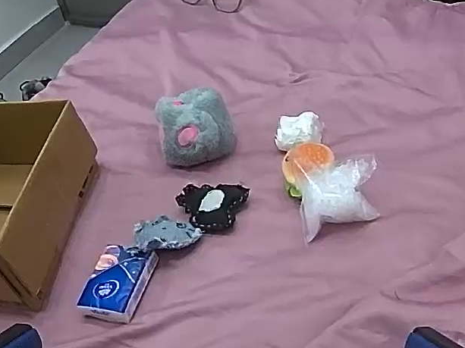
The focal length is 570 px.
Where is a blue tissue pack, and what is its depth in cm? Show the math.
Position in the image: (117, 283)
Edge pixels: (101, 319), (132, 248)
Size in the image = sqrt((132 - 101)^2 + (319 - 248)^2) = 77 px
Real size ≈ 7.0 cm
Depth = focal length * real size / size in the image = 570 * 7.0 / 77 = 51.8 cm
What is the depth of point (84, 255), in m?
0.542
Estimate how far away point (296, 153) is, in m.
0.527
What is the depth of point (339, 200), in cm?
46.0
